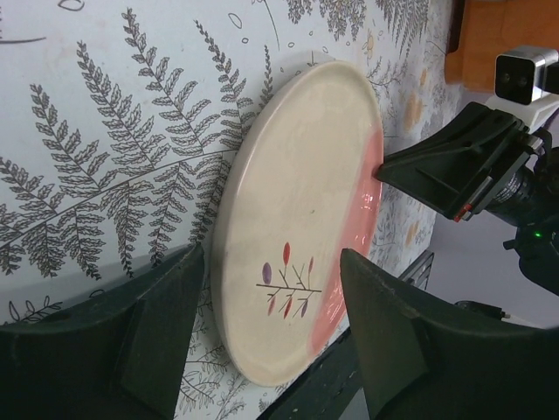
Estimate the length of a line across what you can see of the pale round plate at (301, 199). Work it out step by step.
Actual size ≈ 19.1 cm
Edges: (249, 379), (342, 62)
Size in pixels = √((342 − 249)² + (379 − 62)²) = 330 px
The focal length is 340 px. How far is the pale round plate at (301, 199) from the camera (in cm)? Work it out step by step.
Depth = focal length × actual size ÷ size in pixels = 340 × 19.1 ÷ 330 = 19.7 cm
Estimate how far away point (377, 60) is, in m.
0.277
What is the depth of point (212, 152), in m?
0.148
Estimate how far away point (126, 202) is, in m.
0.119
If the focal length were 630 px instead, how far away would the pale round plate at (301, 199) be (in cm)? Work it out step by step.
Depth = focal length × actual size ÷ size in pixels = 630 × 19.1 ÷ 330 = 36.5 cm
